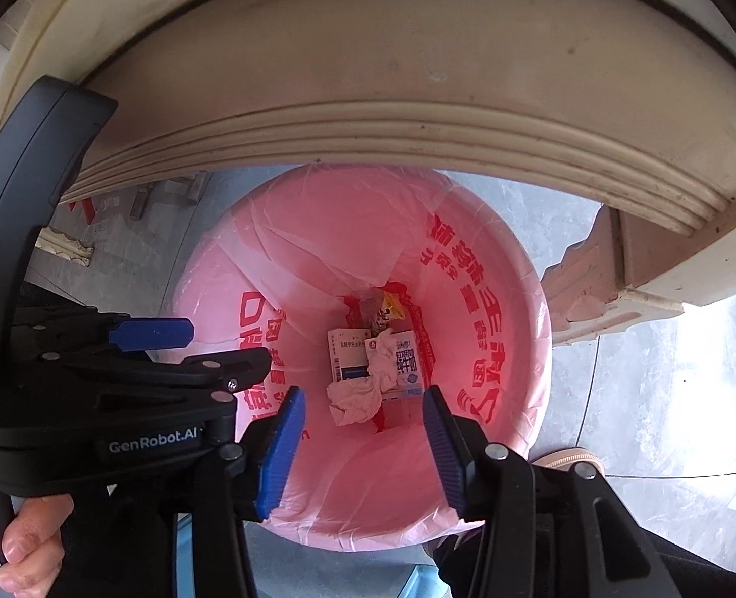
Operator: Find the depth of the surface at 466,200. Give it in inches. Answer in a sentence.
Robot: The camera sees the surface at 466,200 at a depth of 6.9 inches.
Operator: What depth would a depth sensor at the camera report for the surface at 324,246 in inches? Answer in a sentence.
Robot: Seen from the camera, the surface at 324,246 lies at a depth of 11.0 inches.
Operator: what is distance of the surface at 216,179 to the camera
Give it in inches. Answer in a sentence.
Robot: The range from the camera to the surface at 216,179 is 23.5 inches.
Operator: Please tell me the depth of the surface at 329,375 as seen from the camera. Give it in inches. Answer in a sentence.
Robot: The surface at 329,375 sits 15.2 inches from the camera.
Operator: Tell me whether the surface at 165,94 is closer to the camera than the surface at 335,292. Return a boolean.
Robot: true
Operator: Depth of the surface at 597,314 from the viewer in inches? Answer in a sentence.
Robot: The estimated depth of the surface at 597,314 from the camera is 7.0 inches.
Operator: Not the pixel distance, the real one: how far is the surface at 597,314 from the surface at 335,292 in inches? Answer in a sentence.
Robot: The vector from the surface at 597,314 to the surface at 335,292 has a length of 11.0 inches.
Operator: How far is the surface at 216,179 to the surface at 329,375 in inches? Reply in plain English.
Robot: Straight-line distance, the surface at 216,179 to the surface at 329,375: 20.1 inches.
